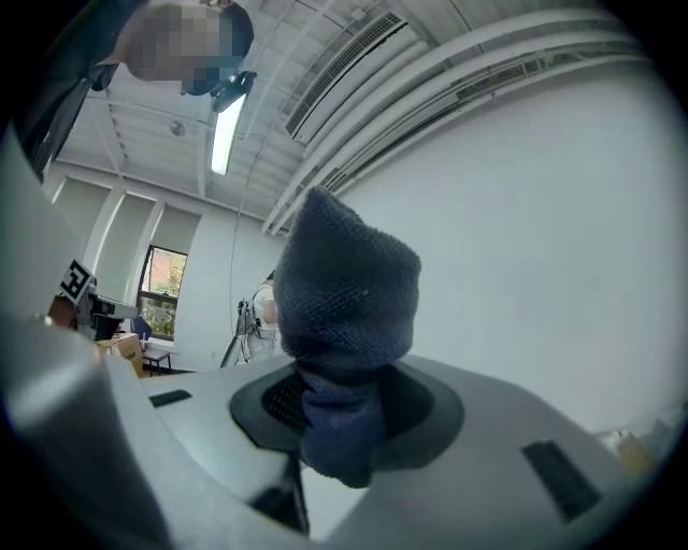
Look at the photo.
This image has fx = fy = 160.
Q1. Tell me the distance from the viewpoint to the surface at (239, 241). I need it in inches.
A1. 92.4 in

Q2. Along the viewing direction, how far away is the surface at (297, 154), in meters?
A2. 1.559 m

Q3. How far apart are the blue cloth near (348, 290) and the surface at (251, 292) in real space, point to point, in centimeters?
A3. 279.7 cm

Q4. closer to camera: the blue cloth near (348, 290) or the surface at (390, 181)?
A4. The blue cloth near (348, 290)

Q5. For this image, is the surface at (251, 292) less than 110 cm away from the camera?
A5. No

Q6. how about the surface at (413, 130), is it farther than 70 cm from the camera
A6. Yes

